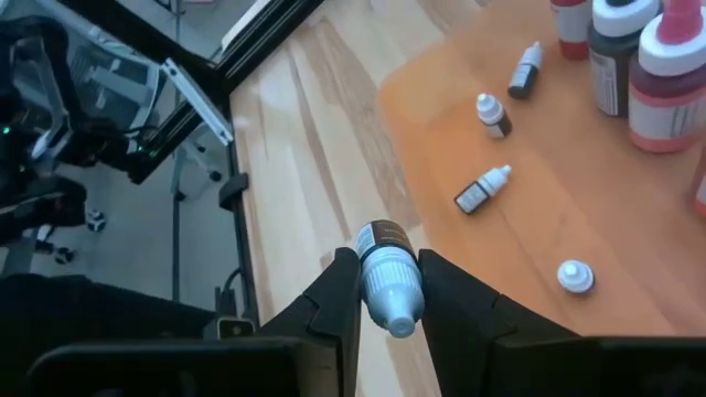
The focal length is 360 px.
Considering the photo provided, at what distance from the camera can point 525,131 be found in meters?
0.287

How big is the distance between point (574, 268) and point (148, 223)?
2.893m

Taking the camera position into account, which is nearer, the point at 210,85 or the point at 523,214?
the point at 523,214

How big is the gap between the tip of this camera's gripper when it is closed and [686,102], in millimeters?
185

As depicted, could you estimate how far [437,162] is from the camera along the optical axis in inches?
12.85

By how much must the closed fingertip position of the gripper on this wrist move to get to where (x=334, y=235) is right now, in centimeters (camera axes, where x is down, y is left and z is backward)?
(1.7, 3.1, -26.0)

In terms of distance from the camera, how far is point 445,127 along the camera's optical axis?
1.096ft

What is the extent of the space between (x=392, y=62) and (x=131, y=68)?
6.772ft

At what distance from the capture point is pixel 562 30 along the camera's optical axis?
10.13 inches

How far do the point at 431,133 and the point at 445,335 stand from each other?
28.0 centimetres

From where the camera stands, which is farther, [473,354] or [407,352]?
[407,352]

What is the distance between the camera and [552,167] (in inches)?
10.49

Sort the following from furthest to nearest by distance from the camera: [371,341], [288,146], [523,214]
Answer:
[288,146] → [371,341] → [523,214]

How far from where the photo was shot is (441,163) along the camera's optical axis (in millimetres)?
323

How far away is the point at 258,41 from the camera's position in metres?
0.580

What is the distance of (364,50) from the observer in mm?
441

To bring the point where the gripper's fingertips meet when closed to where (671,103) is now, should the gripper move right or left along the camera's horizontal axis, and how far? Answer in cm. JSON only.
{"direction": "right", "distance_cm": 15.0}

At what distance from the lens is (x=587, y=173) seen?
9.89 inches

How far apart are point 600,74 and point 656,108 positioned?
44 mm

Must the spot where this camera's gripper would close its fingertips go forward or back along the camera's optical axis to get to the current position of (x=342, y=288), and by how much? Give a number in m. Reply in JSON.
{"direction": "back", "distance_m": 0.031}

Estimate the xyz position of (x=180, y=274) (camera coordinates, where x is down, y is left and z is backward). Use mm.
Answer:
(434, 1037, -2126)

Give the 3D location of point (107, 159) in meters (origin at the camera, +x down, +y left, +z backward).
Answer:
(-0.077, 0.454, -0.654)

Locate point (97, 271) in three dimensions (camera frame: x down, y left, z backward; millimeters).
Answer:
(567, 2064, -2854)

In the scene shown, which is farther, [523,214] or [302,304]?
[523,214]

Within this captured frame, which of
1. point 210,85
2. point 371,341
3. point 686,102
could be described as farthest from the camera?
point 210,85

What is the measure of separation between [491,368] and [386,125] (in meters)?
0.330

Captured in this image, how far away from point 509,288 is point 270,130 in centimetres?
37.3
